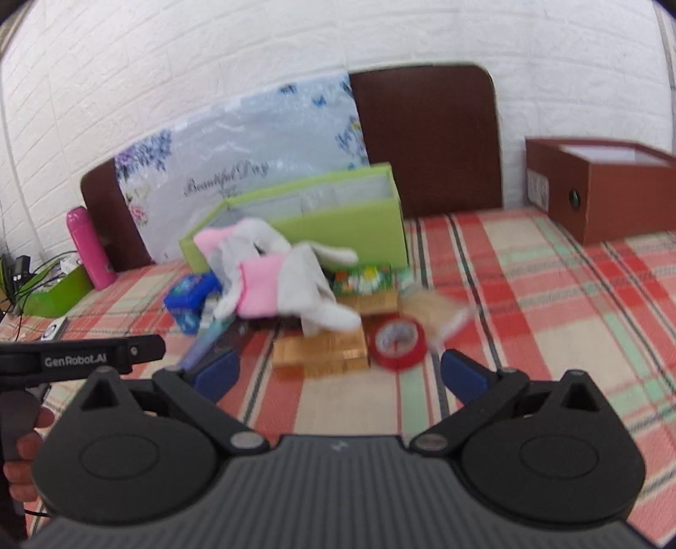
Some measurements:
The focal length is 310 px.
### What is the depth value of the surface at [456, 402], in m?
0.203 metres

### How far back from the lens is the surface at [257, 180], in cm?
48.2 centimetres

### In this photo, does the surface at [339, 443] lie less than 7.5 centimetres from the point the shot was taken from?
yes

